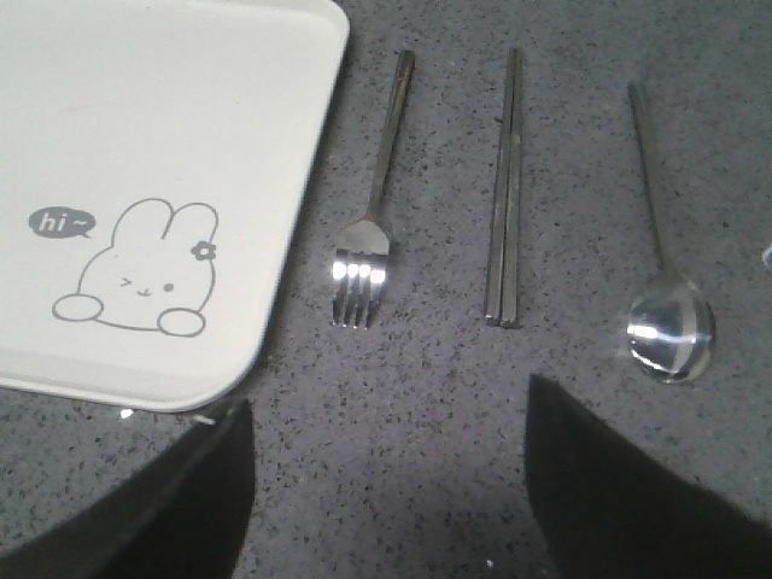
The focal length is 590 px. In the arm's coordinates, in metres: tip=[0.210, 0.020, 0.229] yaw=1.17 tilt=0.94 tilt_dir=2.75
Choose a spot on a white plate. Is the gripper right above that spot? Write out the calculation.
White plate: at (162, 121)
Where the gripper would land: (404, 544)
Gap right in the picture ≈ -0.125 m
Gap up in the picture ≈ 0.212 m
Picture right, in the arm's axes = (cos(yaw), sin(yaw)) = (cos(1.17), sin(1.17)) = (0.390, 0.921)
Picture up, in the arm's axes = (-sin(yaw), cos(yaw)) = (-0.921, 0.390)
Move = gap right × picture right + gap up × picture up = -0.125 × (0.390, 0.921) + 0.212 × (-0.921, 0.390) = (-0.244, -0.032) m
New position = tip + move = (0.210, 0.020) + (-0.244, -0.032) = (-0.034, -0.012) m
Length of the move = √((-0.244)² + (-0.032)²) = 0.246 m
Lined up (within 0.02 m)? 0.246 ≥ 0.02, so no
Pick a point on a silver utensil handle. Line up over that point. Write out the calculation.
Silver utensil handle: at (649, 151)
Where the gripper would land: (404, 544)
Gap right in the picture ≈ 0.136 m
Gap up in the picture ≈ 0.189 m
Picture right, in the arm's axes = (cos(yaw), sin(yaw)) = (cos(1.17), sin(1.17)) = (0.390, 0.921)
Picture up, in the arm's axes = (-sin(yaw), cos(yaw)) = (-0.921, 0.390)
Move = gap right × picture right + gap up × picture up = 0.136 × (0.390, 0.921) + 0.189 × (-0.921, 0.390) = (-0.121, 0.199) m
New position = tip + move = (0.210, 0.020) + (-0.121, 0.199) = (0.089, 0.219) m
Length of the move = √((-0.121)² + 0.199²) = 0.233 m
Lined up already (within 0.02 m)? 0.233 ≥ 0.02, so no
